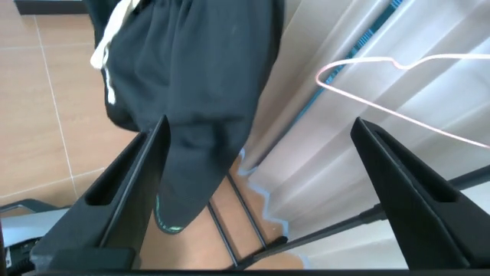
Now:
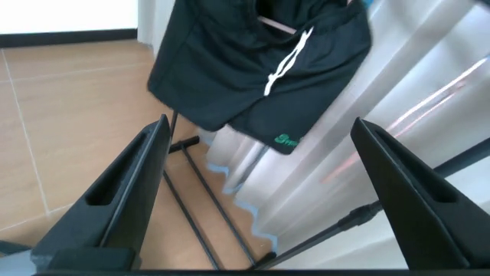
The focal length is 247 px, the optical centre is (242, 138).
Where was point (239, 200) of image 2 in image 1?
[252, 183]
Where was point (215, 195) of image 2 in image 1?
[231, 175]
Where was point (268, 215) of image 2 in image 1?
[281, 200]
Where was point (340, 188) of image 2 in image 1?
[361, 180]
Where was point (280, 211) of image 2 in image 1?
[296, 197]
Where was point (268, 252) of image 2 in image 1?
[279, 236]
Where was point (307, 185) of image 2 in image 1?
[327, 173]
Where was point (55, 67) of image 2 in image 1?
[83, 36]
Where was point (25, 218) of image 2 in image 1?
[51, 180]
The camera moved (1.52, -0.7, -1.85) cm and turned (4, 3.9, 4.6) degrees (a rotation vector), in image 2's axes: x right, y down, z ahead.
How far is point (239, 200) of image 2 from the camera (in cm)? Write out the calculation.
Same point in image 1: (252, 183)
Lens distortion: small
With the camera's turn undone = (252, 183) rotated by (-4, -3.9, -4.6) degrees = (240, 201)
Shift in x = 240 - 239 = 1 px, too small to triangulate
Estimated depth ≈ 131.8 cm
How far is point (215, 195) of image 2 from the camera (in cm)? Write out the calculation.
Same point in image 1: (231, 175)
Lens distortion: small
With the camera's turn undone = (231, 175) rotated by (-4, -3.9, -4.6) degrees = (218, 195)
Shift in x = 218 - 215 = 3 px, too small to triangulate
Estimated depth ≈ 132.9 cm
